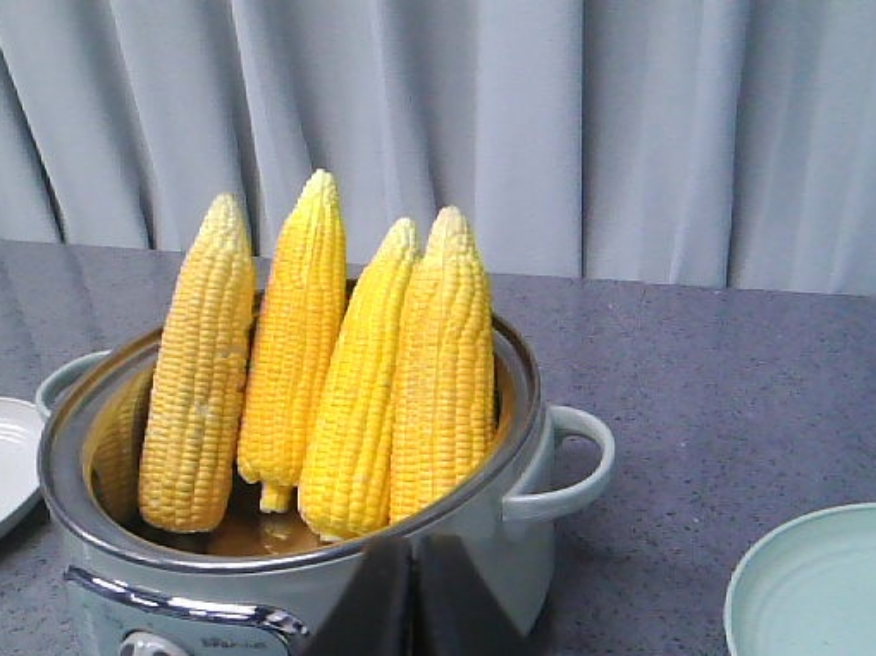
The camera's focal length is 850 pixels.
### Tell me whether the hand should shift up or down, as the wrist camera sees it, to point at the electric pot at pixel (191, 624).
Down

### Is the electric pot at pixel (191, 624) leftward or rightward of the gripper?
Left

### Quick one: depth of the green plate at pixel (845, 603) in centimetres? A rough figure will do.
Approximately 44 cm

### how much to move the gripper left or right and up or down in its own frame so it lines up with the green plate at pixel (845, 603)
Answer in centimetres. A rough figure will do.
22 cm right / 19 cm down

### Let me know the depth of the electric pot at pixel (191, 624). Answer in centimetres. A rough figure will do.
Approximately 33 cm

